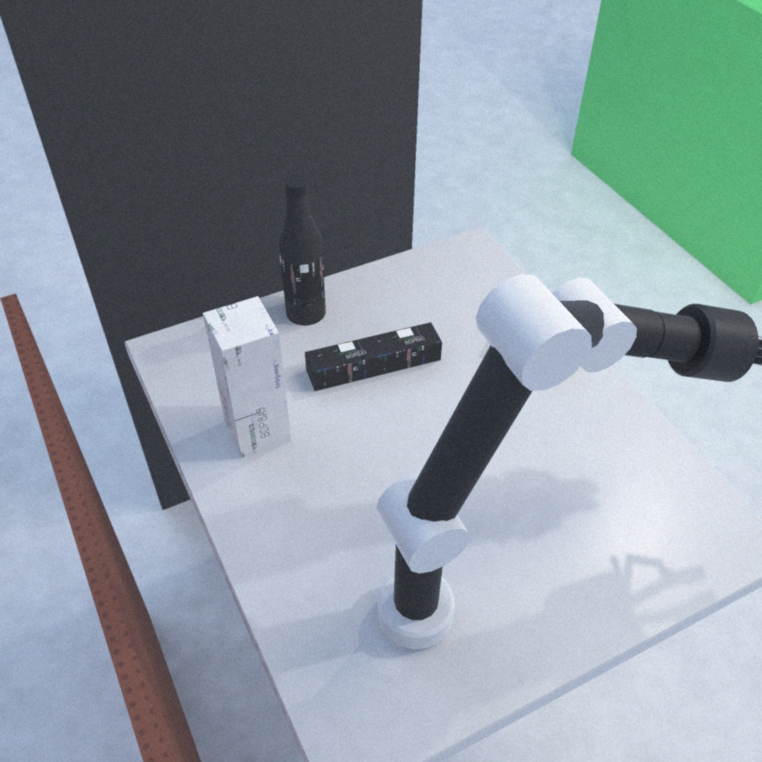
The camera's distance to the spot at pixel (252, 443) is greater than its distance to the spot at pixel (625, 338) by 263 millimetres.
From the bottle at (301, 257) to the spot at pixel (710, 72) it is 1621 millimetres.
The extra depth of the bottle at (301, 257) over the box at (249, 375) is 171 millimetres.
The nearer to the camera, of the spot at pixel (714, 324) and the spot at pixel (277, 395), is the spot at pixel (714, 324).
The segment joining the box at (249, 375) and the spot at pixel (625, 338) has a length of 426 millimetres.
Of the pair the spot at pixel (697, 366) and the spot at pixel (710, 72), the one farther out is the spot at pixel (710, 72).
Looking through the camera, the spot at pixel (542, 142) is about 2976 millimetres away.
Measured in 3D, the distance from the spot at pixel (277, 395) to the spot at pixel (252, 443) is 81 millimetres.
